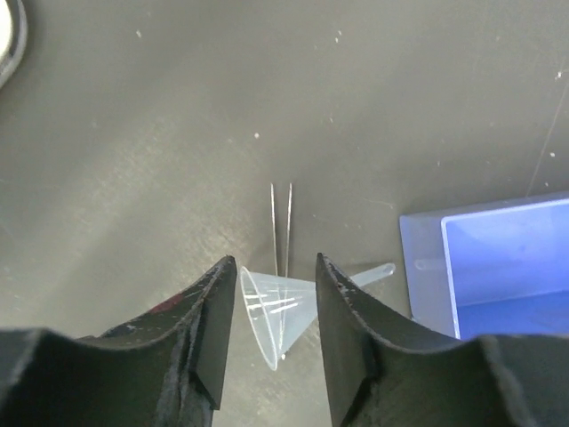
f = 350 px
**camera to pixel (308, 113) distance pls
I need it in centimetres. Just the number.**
23.6

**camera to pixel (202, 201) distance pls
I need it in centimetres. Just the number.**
24.1

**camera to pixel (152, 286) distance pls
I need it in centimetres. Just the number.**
24.5

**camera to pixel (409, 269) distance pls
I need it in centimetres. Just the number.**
23.3

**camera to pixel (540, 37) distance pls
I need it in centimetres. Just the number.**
23.3

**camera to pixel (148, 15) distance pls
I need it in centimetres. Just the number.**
23.2

